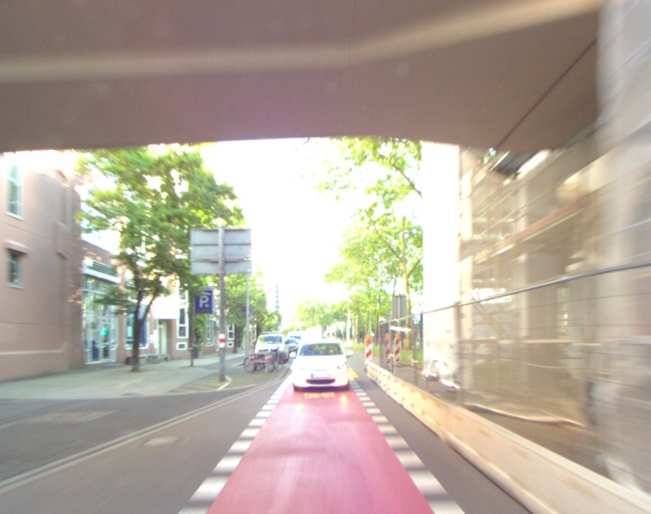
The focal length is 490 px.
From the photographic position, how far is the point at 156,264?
21385 millimetres

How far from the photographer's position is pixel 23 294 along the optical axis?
17858 mm

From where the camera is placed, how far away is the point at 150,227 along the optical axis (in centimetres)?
1867

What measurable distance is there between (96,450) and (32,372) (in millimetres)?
13197

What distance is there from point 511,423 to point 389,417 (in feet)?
7.39

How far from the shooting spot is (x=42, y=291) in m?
19.2

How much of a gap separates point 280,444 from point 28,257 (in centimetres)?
1563

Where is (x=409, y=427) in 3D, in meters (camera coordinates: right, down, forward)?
(1.44, 2.95, 8.15)

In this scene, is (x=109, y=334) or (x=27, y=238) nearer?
(x=27, y=238)

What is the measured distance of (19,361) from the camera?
56.0 ft

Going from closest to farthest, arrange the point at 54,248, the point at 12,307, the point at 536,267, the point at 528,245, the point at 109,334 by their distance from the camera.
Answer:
1. the point at 528,245
2. the point at 536,267
3. the point at 12,307
4. the point at 54,248
5. the point at 109,334

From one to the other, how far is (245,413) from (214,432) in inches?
80.7

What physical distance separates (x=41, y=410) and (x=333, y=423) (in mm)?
7603

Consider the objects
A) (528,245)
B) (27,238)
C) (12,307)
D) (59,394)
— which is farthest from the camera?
(27,238)

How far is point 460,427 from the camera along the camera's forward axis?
5.96 meters

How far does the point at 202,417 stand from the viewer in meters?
10.1

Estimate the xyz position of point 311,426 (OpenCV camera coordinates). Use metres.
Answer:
(-0.26, 3.08, 8.55)

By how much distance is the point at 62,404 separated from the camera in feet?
40.5

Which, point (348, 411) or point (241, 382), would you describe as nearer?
point (348, 411)

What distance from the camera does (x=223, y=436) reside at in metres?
8.10

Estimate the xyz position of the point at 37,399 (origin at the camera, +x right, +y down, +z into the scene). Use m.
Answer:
(-8.15, 4.00, 13.18)

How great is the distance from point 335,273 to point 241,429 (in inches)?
2134

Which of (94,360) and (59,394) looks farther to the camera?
(94,360)
